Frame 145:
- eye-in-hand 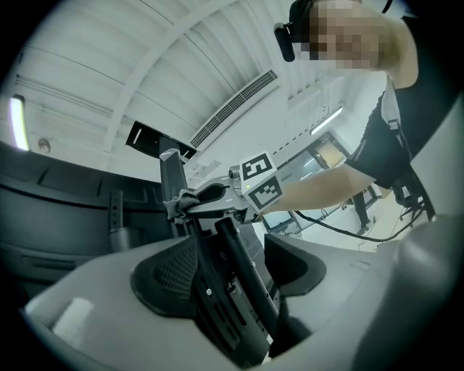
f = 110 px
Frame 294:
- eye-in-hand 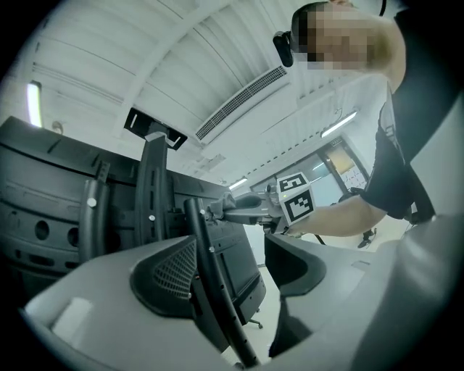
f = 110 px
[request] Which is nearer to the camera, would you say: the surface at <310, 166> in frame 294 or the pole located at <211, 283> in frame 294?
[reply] The pole located at <211, 283> in frame 294, by the look of it.
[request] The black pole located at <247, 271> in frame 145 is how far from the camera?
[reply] Roughly 21.0 centimetres from the viewpoint.
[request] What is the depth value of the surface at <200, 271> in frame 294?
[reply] It's roughly 20.1 centimetres from the lens.
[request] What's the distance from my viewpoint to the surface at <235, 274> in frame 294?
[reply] About 39.1 centimetres from the camera.
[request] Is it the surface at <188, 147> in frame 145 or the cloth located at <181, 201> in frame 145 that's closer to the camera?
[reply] That's the cloth located at <181, 201> in frame 145.
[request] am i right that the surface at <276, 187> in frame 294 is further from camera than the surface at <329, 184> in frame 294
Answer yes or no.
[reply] no
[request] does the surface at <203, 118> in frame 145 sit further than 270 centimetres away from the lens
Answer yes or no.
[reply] no
